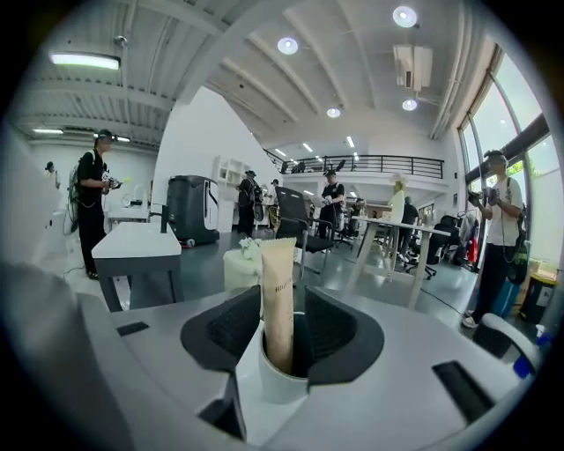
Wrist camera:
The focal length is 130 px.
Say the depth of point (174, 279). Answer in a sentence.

The depth of point (174, 279) is 0.50 m.

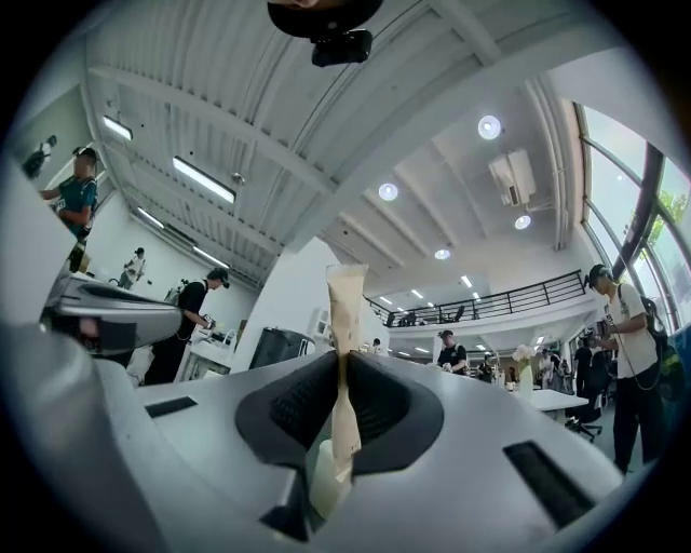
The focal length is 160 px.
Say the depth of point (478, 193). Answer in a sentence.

The depth of point (478, 193) is 3.62 m.

